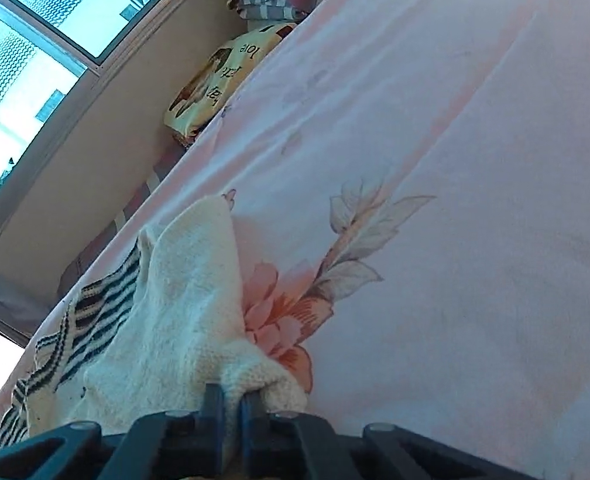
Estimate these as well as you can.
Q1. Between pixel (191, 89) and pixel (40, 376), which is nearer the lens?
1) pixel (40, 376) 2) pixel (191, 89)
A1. 1) pixel (40, 376)

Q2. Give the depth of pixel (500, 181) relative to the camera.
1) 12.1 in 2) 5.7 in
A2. 2) 5.7 in

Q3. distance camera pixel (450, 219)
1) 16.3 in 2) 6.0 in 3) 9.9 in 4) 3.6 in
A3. 2) 6.0 in

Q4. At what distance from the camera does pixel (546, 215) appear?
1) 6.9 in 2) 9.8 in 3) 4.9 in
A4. 3) 4.9 in

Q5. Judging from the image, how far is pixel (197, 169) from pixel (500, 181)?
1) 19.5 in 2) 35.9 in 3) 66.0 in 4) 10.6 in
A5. 4) 10.6 in

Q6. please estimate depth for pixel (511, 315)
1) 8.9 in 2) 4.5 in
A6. 2) 4.5 in

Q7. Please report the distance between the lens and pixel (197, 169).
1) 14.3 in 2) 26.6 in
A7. 1) 14.3 in

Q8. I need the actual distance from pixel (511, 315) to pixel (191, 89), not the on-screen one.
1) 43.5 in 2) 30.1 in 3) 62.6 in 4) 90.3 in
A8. 3) 62.6 in

